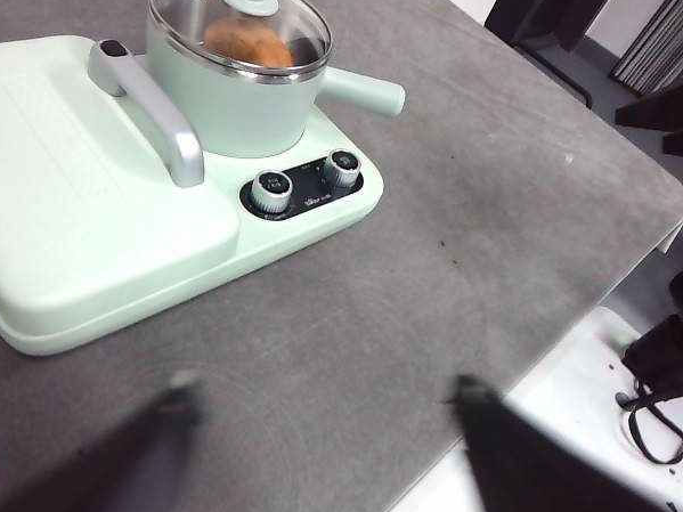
fingertip-to-orange-brown potato located at x=243, y=39 lateral offset: 7.1 centimeters left
the orange-brown potato located at x=243, y=39 up/down from approach axis (gripper frame): 9.9 centimeters up
the orange-brown potato located at x=243, y=39 forward separation from the jaw tips along the gripper's pointing direction: 37.0 centimeters
